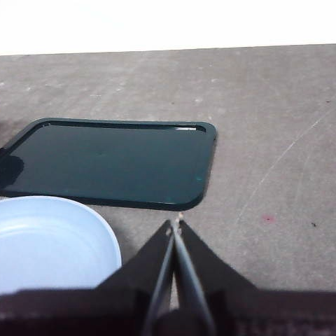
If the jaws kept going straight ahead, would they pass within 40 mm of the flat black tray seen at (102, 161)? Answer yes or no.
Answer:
no
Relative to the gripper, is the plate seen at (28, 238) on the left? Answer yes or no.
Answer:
yes
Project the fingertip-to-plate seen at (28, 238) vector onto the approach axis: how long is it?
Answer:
approx. 140 mm
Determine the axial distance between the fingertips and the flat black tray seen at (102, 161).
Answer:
approx. 239 mm
